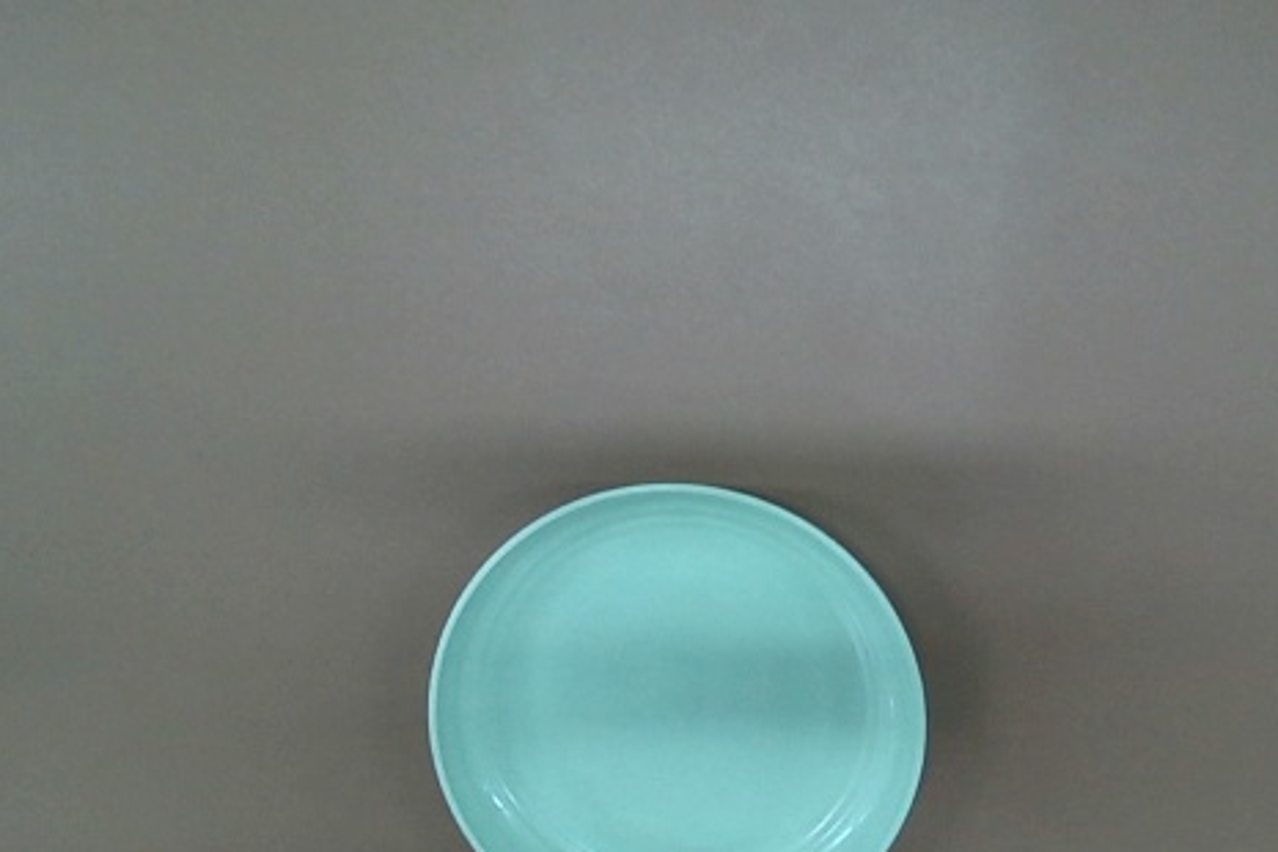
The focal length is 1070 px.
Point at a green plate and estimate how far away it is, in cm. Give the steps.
Position in the image: (677, 702)
Edges: (430, 718), (924, 718)
Apparent span = 924 - 430 = 494 px
True span ~ 19.7 cm
Depth = focal length * true span / apparent span = 1070 * 19.7 / 494 = 42.7 cm
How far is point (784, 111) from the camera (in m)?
0.40
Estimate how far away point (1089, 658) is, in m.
0.44
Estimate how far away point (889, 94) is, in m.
0.40
